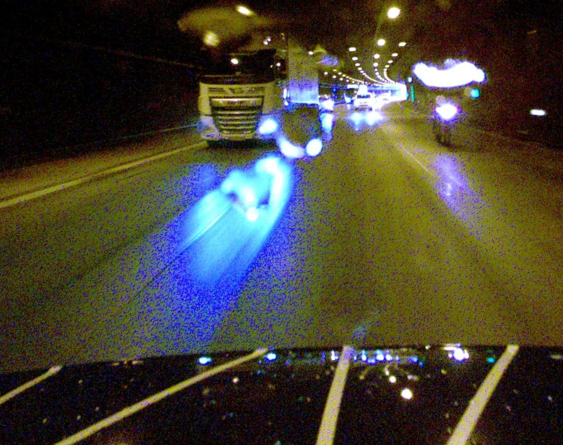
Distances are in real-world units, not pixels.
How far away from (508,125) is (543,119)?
2502mm

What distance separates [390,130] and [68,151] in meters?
12.1

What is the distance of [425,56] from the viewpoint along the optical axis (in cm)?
4313

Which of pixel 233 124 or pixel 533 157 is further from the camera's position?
pixel 233 124

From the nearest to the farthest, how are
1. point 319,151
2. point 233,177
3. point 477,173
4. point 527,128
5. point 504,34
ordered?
point 477,173 < point 233,177 < point 319,151 < point 527,128 < point 504,34

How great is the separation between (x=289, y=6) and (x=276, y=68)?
3.52 meters

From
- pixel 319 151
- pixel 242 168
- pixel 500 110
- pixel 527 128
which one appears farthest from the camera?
pixel 500 110

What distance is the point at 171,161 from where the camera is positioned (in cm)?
1405

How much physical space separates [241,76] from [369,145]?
15.0 ft

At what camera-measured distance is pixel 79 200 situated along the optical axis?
361 inches

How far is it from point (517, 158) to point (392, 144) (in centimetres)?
485

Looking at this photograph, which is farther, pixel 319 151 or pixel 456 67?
pixel 456 67

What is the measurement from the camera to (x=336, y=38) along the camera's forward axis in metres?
26.9

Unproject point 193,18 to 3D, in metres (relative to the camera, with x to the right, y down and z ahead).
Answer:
(-3.43, -7.72, 18.13)

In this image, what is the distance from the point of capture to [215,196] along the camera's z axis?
8751mm

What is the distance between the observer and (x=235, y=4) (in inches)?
630

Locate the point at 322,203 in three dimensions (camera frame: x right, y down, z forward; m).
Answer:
(0.66, -0.28, 7.74)

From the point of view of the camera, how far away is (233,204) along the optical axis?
26.3 ft

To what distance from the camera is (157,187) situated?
9978 mm

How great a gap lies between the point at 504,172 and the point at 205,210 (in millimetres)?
5734

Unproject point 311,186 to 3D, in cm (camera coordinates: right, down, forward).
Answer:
(57, -66, 920)

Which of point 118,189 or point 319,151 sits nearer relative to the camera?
point 118,189

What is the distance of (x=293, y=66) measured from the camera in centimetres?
1841
